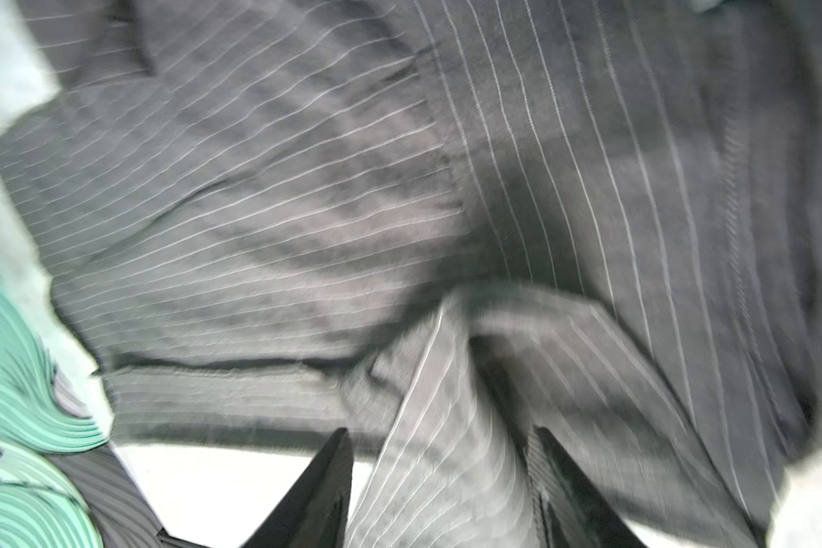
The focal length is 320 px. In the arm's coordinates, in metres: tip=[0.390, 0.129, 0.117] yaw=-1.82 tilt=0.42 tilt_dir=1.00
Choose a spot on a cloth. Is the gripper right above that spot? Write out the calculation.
Cloth: pixel (299, 154)
Going straight down, the gripper lands at: (503, 292)
Gap right in the image: about -0.137 m
Gap up in the image: about 0.071 m
Image right, in the arm's axes = (cos(yaw), sin(yaw)) = (cos(-1.82), sin(-1.82)) = (-0.247, -0.969)
Image up, in the arm's axes = (-sin(yaw), cos(yaw)) = (0.969, -0.247)
Move = gap right * image right + gap up * image up = -0.137 * (-0.247, -0.969) + 0.071 * (0.969, -0.247) = (0.103, 0.115) m
Target = tip + move = (0.390, 0.129) + (0.103, 0.115) = (0.493, 0.244) m
Distance to move = sqrt(0.103^2 + 0.115^2) = 0.154 m
Lined up (within 0.02 m)? 0.154 >= 0.02, so no
